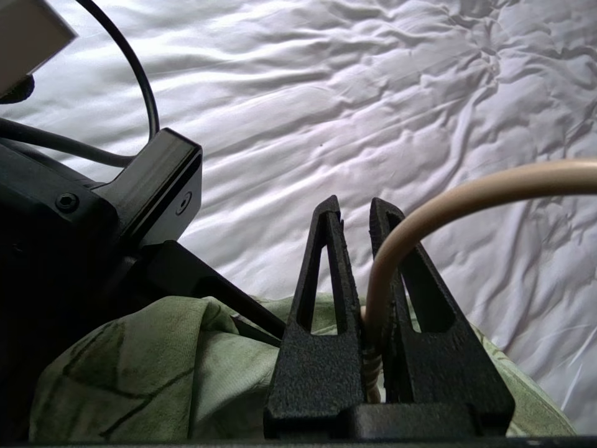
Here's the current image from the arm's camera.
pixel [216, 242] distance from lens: 49.3 cm
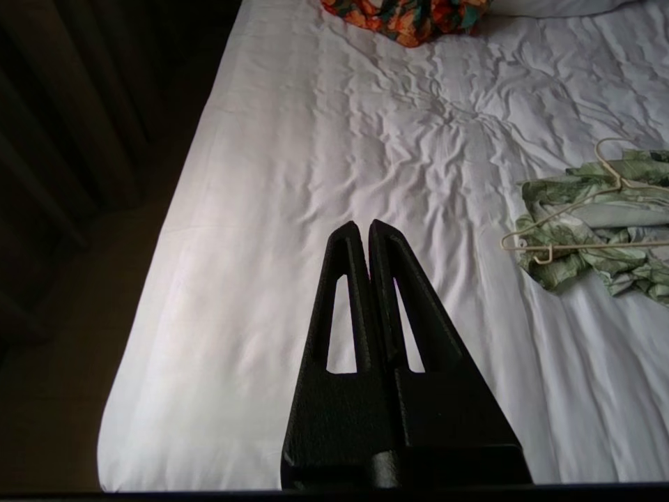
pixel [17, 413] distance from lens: 119.2 cm
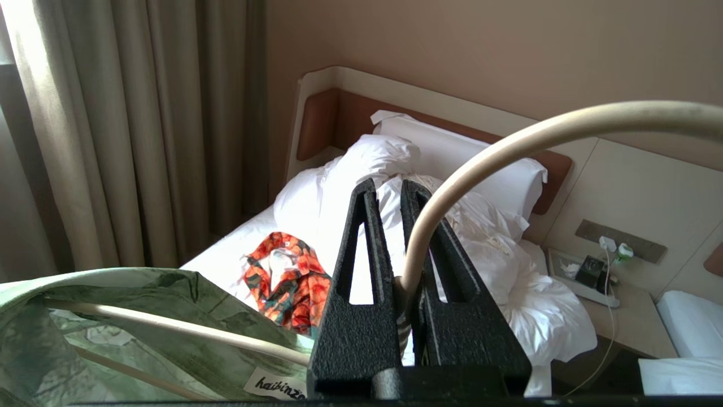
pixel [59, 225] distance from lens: 157.5 cm
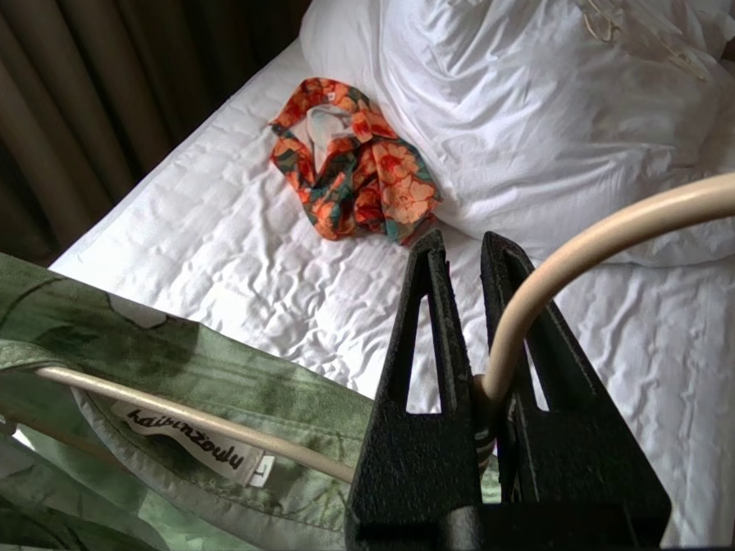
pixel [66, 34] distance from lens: 150.8 cm
